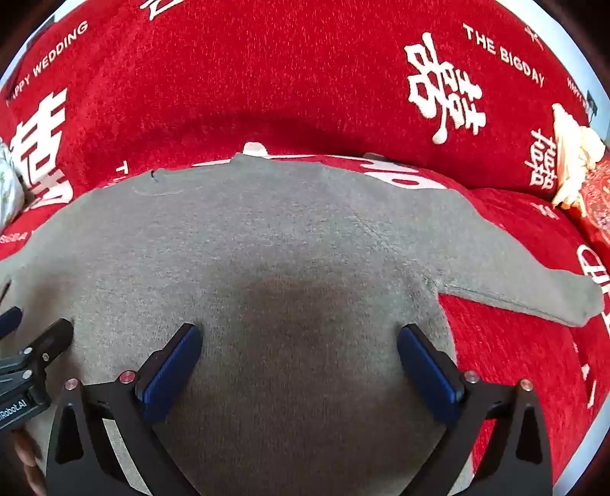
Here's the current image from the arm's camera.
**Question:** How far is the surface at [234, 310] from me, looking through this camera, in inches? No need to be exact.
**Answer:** 5 in or so.

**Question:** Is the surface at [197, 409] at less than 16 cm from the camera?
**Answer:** yes

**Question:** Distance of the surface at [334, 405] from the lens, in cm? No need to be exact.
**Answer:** Roughly 9 cm.

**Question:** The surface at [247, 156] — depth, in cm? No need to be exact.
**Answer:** Approximately 27 cm.

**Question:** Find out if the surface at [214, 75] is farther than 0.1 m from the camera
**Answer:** yes

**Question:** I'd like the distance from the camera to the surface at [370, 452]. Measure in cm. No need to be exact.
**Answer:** About 7 cm.

